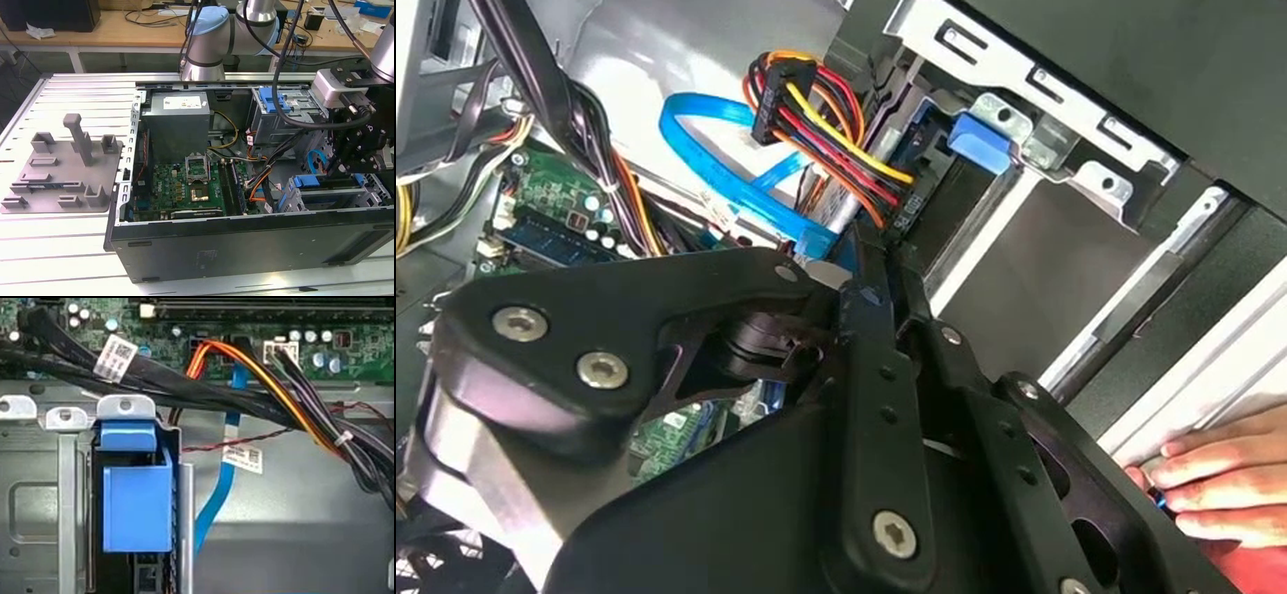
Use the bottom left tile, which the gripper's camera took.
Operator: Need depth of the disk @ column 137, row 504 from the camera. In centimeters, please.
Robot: 16.5 cm
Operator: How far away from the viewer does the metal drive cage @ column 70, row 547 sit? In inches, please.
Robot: 6.5 in
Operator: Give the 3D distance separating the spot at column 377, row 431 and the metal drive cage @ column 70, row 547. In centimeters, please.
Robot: 22.5 cm
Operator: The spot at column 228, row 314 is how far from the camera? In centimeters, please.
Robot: 29.7 cm
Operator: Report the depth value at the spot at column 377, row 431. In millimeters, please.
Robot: 333 mm
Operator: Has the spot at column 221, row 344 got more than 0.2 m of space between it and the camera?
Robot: Yes
